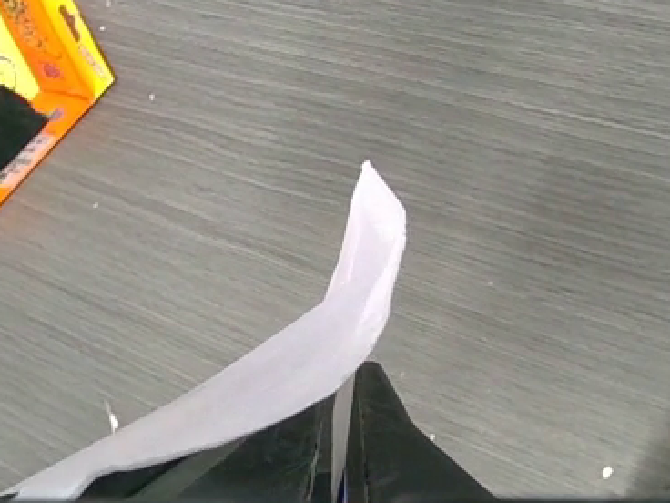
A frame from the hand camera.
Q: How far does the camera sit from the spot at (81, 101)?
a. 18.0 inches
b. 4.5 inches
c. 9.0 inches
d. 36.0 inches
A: a
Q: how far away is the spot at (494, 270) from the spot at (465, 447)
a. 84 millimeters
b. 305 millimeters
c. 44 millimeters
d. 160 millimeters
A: a
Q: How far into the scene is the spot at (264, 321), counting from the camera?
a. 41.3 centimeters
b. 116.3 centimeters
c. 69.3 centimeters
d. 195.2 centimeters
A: a
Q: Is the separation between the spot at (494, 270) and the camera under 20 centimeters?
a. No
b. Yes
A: a
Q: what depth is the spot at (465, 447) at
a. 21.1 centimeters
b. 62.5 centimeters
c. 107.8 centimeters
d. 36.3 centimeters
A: d
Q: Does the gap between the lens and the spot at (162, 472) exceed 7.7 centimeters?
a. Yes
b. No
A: a
